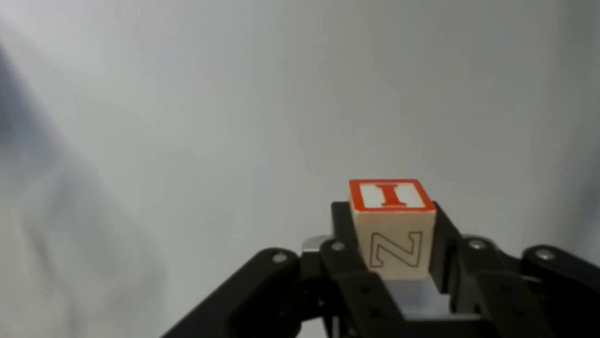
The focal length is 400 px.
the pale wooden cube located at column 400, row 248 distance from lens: 6 inches
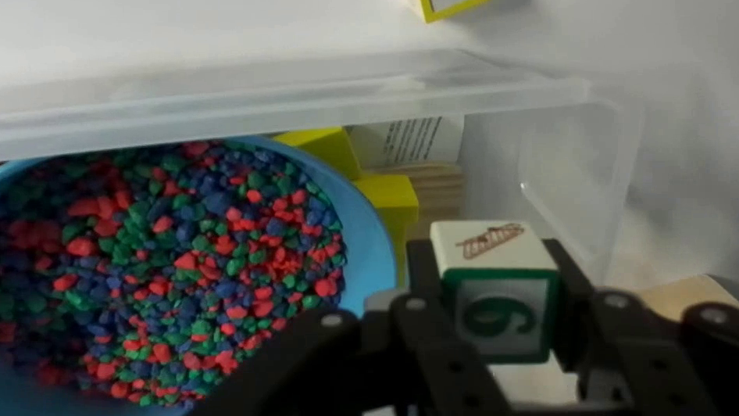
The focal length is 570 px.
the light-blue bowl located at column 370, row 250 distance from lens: 10 inches
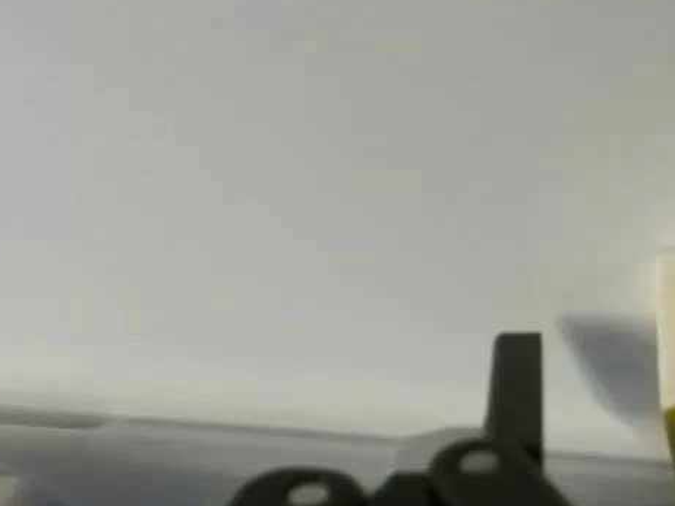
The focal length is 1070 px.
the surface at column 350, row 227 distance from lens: 6 inches
